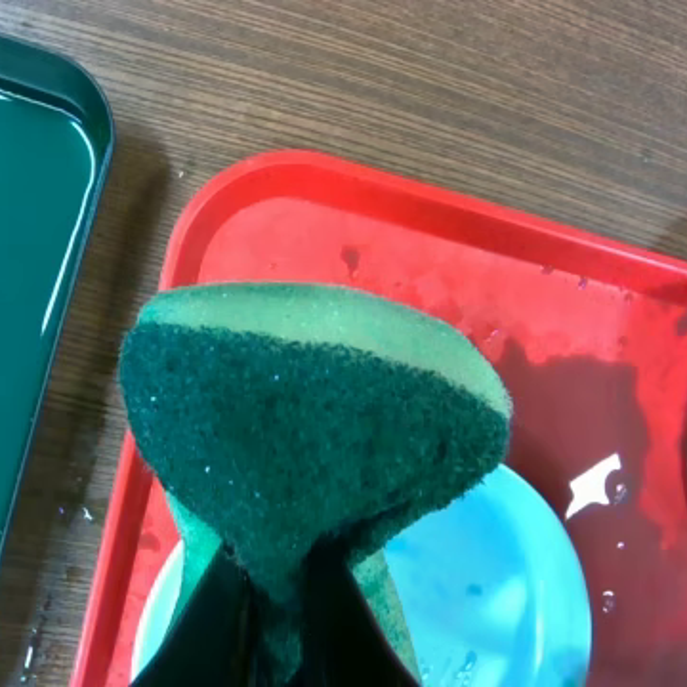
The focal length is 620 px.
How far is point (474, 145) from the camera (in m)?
0.26
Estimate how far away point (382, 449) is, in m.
0.08
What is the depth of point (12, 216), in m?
0.22
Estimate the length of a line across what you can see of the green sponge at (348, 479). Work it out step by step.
True size ≈ 4.4 cm
Opposite edges: (161, 479), (479, 479)
Size in the image = 479 - 161 = 318 px
